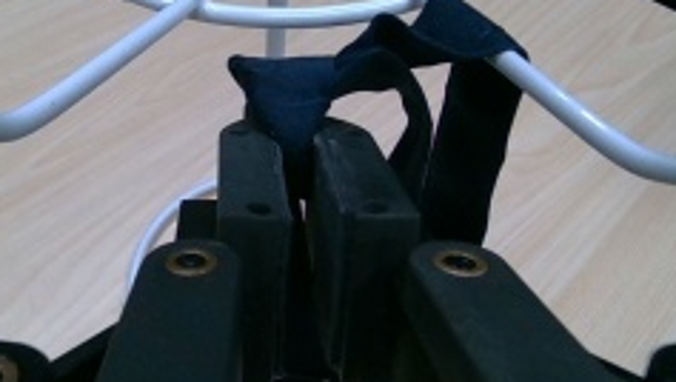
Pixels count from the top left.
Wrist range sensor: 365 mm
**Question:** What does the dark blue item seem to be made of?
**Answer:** Cloth

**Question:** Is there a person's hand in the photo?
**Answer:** No, there is no hand in view.

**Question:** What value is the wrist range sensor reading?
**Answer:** 365 mm

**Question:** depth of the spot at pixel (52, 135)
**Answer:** 13.3 in from the camera.

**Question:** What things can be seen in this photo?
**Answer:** A black gripper, a dark blue strip of fabric, a white rod frame and a pale wood-look surface are in view.

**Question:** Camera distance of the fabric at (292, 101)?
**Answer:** Maybe 4.5 in.

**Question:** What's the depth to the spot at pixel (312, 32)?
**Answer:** About 16.5 in.

